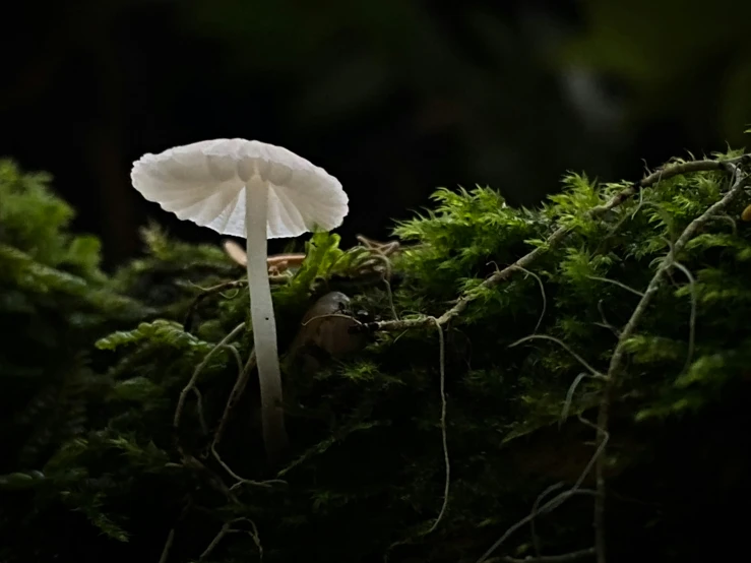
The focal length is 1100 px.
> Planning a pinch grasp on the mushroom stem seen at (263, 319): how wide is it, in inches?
0.1 in
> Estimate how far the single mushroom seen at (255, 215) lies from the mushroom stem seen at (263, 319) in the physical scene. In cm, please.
1.1 cm
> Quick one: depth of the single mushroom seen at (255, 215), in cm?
11.3 cm
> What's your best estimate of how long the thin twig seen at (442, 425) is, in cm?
2.0 cm
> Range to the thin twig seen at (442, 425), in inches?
4.1 in
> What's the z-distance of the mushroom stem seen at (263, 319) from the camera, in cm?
11.1 cm
